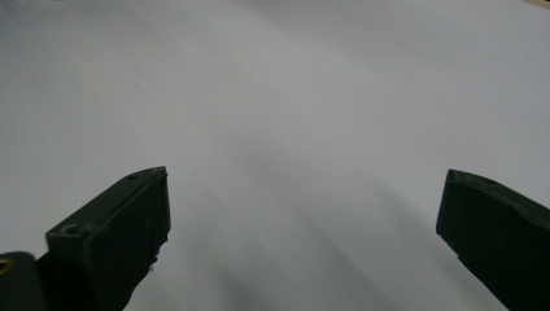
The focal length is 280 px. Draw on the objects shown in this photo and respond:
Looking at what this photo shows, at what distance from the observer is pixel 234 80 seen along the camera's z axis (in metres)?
0.20

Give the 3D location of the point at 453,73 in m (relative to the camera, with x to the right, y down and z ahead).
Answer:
(0.133, -0.061, 0.209)

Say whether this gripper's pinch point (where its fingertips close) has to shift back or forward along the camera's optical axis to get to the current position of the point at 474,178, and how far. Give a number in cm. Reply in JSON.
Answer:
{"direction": "back", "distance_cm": 3.2}

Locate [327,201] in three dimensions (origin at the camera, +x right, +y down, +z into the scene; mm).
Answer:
(26, 23, 141)

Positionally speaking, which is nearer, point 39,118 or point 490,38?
point 39,118

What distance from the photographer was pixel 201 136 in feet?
0.54

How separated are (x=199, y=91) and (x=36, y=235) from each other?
0.381 ft

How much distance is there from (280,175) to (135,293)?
0.08 meters

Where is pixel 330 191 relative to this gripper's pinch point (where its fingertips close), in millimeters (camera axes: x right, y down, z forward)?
(20, 12, 33)

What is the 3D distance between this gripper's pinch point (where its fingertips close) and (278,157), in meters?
0.05

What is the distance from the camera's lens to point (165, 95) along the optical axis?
0.612 ft

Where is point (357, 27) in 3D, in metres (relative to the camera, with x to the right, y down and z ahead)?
(0.072, -0.112, 0.246)

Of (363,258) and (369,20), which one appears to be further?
(369,20)

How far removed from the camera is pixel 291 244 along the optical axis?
0.13 metres

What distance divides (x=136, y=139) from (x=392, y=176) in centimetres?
14.5

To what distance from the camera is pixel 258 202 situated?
0.459ft

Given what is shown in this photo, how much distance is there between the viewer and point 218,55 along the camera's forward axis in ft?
0.71

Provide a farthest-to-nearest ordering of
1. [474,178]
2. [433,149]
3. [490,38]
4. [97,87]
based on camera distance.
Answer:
1. [490,38]
2. [97,87]
3. [433,149]
4. [474,178]

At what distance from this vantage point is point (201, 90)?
0.626ft

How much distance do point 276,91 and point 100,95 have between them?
11.7 cm

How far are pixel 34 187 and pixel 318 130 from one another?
15.5 centimetres

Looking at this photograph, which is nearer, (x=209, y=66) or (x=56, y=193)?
(x=56, y=193)

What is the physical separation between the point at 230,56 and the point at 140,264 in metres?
0.18

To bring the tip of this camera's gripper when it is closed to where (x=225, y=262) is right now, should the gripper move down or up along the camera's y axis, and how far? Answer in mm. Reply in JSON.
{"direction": "down", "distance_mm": 40}

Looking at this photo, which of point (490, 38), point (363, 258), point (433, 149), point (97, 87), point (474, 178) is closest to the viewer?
point (474, 178)

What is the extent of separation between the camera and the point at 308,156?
0.521 feet

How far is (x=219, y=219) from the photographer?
0.13 metres
